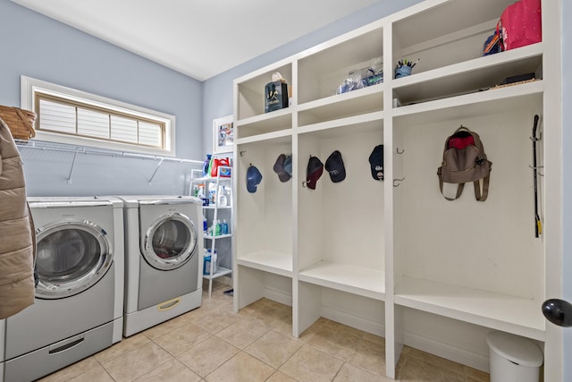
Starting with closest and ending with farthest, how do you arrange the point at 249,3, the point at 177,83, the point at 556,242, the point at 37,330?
the point at 556,242
the point at 37,330
the point at 249,3
the point at 177,83

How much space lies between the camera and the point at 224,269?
10.3 feet

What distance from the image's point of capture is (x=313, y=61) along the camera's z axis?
2098 millimetres

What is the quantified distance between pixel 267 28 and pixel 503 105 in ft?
6.79

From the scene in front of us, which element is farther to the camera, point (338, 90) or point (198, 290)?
point (198, 290)

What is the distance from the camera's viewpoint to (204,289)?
10.3ft

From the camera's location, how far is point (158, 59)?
3004 mm

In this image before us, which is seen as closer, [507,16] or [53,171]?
[507,16]

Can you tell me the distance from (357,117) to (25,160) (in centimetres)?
275

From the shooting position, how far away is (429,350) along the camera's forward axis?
1.85 metres

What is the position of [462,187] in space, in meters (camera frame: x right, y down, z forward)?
(1.22, -0.02, 1.76)

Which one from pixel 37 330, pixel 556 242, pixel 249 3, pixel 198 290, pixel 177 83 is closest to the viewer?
pixel 556 242

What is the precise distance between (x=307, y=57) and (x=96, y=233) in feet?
6.89

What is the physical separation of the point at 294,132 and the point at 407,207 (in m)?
1.06

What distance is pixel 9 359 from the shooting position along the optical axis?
4.95 feet

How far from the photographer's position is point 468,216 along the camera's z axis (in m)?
1.74

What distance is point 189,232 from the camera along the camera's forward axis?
2469 millimetres

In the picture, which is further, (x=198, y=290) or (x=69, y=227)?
(x=198, y=290)

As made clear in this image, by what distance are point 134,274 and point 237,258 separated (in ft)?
2.81

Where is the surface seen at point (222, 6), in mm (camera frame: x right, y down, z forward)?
(-551, -1588, 2186)

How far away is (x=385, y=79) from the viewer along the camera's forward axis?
1.65 metres

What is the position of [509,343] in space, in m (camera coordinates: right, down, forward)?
(1.26, 0.86, 1.42)

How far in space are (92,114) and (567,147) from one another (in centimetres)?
347
